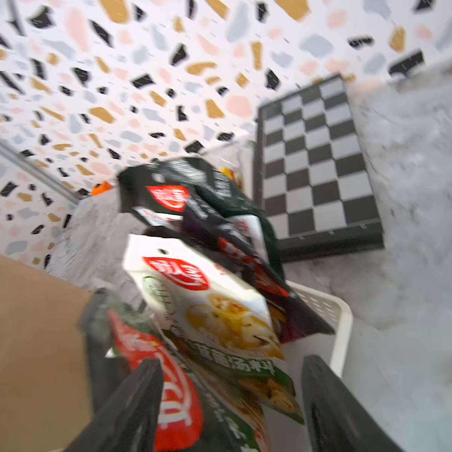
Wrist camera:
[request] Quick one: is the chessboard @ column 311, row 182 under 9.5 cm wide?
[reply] no
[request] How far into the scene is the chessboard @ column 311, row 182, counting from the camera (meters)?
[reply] The chessboard @ column 311, row 182 appears at a camera distance of 0.399 m.
